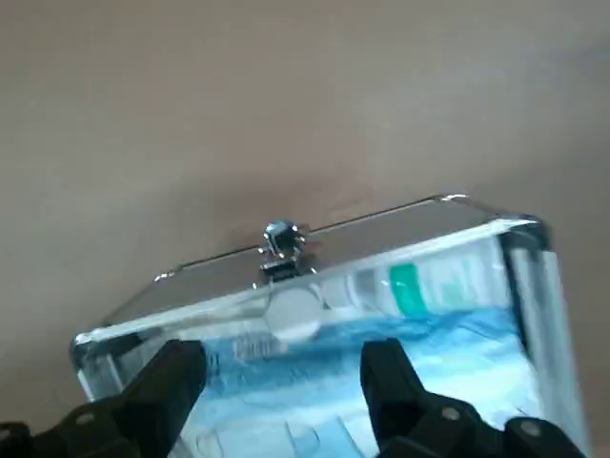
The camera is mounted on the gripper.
### What's the distance to pixel [477, 201] from the camera position?
A. 45.3 cm
B. 72.6 cm
C. 28.3 cm
C

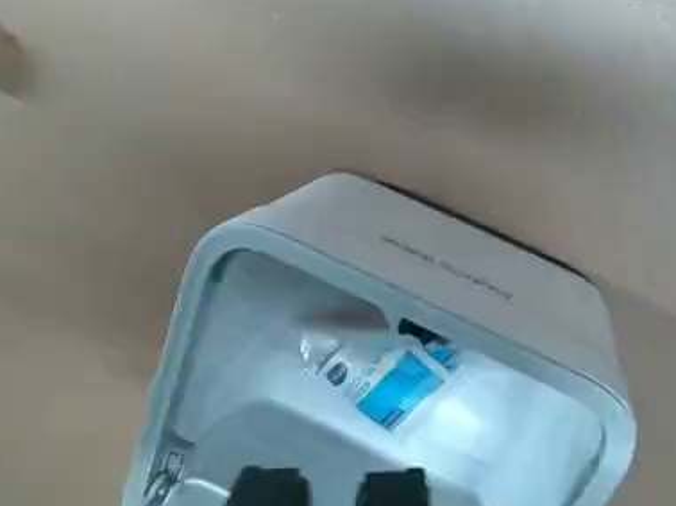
### What's the distance to the grey medical waste bin at [549, 319] from the camera position?
A. 38.2 cm
B. 107.1 cm
C. 64.0 cm
D. 22.8 cm
D

